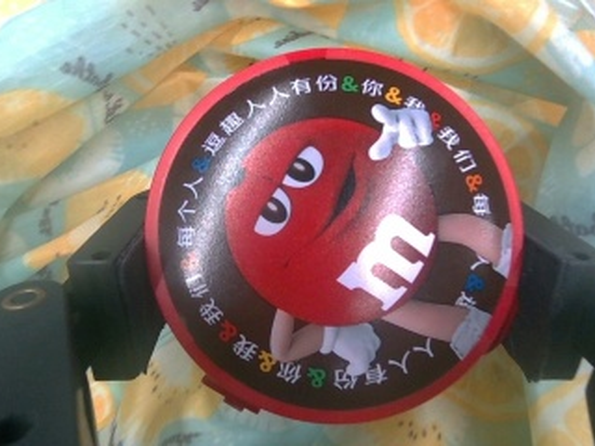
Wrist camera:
Between the point at [547, 140] and the point at [370, 108], which is nearer the lens?

The point at [370, 108]

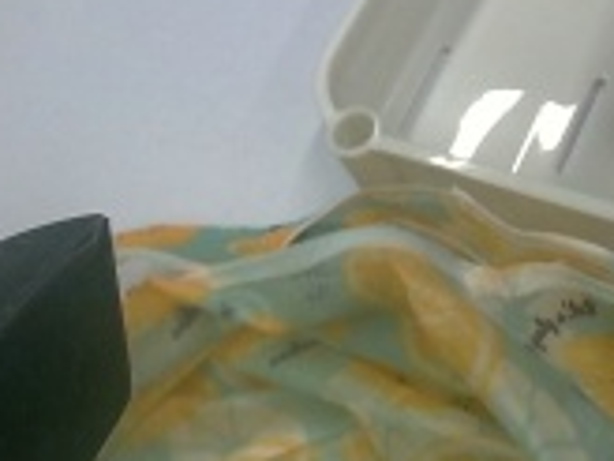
Between the point at [312, 200] and the point at [432, 223], which is nearer the lens?

The point at [432, 223]

